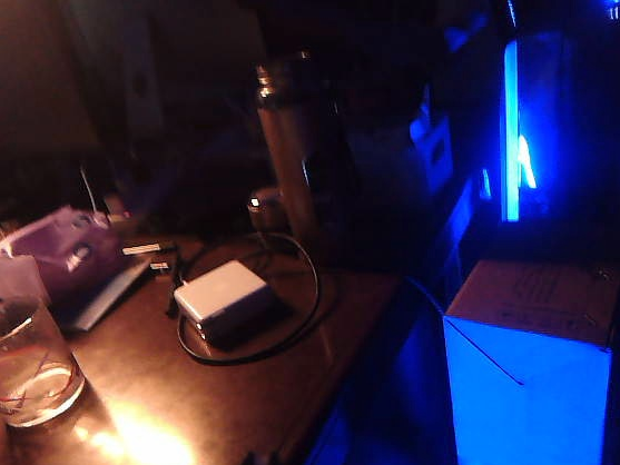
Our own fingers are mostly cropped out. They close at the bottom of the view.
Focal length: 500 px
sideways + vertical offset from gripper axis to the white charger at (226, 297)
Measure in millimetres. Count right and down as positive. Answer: [-79, 206]
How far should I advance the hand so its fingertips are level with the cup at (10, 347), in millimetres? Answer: 250
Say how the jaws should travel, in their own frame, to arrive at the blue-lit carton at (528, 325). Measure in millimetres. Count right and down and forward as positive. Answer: [163, 146, 231]
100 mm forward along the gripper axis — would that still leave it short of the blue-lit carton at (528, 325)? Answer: yep
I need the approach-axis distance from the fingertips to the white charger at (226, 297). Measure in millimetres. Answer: 344
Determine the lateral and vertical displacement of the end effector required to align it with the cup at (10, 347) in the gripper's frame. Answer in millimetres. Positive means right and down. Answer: [-238, 191]
